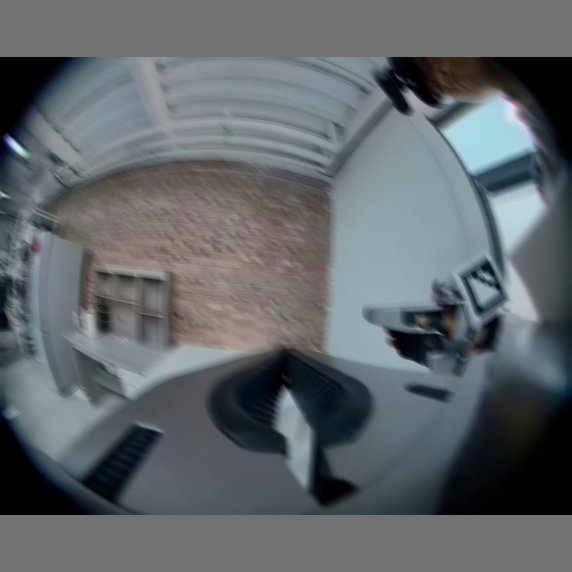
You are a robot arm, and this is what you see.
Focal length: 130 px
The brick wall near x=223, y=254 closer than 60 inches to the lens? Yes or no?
Yes.
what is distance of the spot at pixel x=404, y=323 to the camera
About 5.2 inches.
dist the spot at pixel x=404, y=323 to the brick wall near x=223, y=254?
Roughly 43.9 inches.
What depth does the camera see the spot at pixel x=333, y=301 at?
47.4 inches or so.
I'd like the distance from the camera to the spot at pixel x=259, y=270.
Estimated at 42.3 inches.
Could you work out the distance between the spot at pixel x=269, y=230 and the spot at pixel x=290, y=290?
I'd say 21.8 inches.
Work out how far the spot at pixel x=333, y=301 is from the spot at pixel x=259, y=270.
Looks like 28.4 inches.
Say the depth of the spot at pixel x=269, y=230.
43.5 inches from the camera.
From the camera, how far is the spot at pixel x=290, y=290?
Somewhere near 44.9 inches.
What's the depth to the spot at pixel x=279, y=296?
The spot at pixel x=279, y=296 sits about 43.8 inches away.
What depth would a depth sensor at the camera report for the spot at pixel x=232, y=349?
Close to 38.8 inches.
